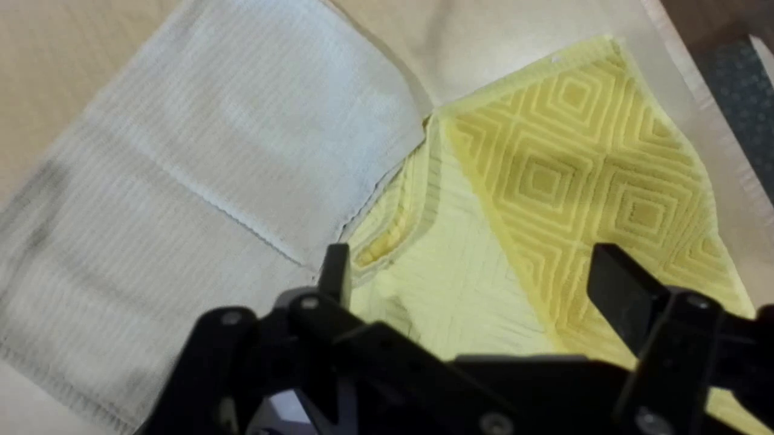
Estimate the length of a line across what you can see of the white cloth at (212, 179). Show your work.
Physical span ~ 35.0 cm
Edges: (32, 379), (350, 28)
Apparent span = sqrt((350 - 32)**2 + (379 - 28)**2) = 474 px
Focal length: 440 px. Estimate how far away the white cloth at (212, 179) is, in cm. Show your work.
Distance = focal length * physical span / apparent span = 440 * 35.0 / 474 = 32.5 cm
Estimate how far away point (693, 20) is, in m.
1.164
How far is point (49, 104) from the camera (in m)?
0.331
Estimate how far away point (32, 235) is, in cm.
32.3
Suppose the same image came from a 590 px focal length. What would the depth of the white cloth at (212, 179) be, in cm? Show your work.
Distance = focal length * physical span / apparent span = 590 * 35.0 / 474 = 43.6 cm
